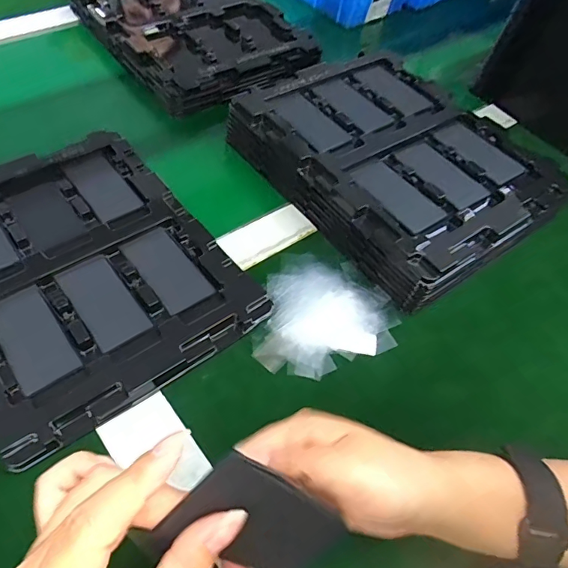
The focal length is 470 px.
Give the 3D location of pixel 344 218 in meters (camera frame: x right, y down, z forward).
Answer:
(0.052, -0.057, 0.416)

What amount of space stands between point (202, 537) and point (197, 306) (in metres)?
0.213

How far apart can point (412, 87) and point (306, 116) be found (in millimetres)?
130

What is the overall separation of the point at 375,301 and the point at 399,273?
0.033 meters

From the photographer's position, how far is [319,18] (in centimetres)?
70.5

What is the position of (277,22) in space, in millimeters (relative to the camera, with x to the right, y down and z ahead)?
(-10, -342, 619)

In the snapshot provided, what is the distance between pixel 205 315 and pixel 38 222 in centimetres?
18.2

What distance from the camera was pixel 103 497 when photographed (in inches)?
6.00

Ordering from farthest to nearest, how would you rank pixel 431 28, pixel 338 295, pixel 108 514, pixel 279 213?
1. pixel 431 28
2. pixel 279 213
3. pixel 338 295
4. pixel 108 514

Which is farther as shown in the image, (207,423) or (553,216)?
(553,216)

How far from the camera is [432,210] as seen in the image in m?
0.427

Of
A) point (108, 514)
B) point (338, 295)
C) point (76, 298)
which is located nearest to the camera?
point (108, 514)

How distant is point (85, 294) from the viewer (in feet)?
1.193

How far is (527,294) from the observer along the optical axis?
17.43 inches

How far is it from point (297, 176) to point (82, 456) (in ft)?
1.018

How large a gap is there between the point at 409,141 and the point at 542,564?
366 mm

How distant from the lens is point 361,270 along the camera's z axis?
16.68 inches

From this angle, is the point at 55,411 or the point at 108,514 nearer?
the point at 108,514

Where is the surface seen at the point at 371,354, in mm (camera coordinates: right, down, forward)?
(69, 57, 383)

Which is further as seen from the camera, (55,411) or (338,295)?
(338,295)

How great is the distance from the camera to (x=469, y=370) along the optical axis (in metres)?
0.396

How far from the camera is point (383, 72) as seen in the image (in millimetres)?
536

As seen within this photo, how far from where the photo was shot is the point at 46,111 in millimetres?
534
